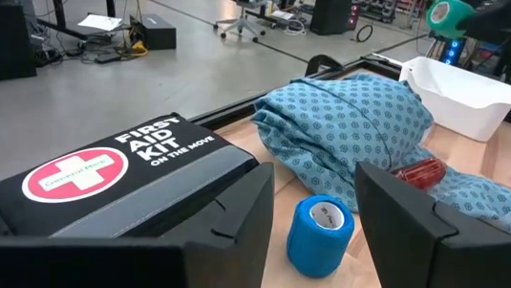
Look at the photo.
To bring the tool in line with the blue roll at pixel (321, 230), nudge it right.
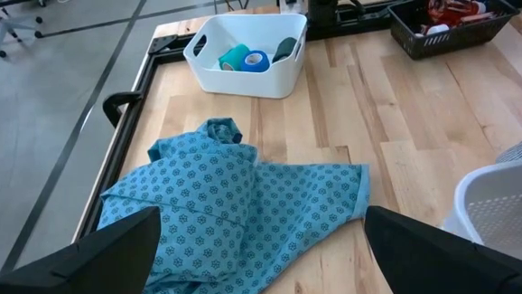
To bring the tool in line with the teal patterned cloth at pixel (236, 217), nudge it left.
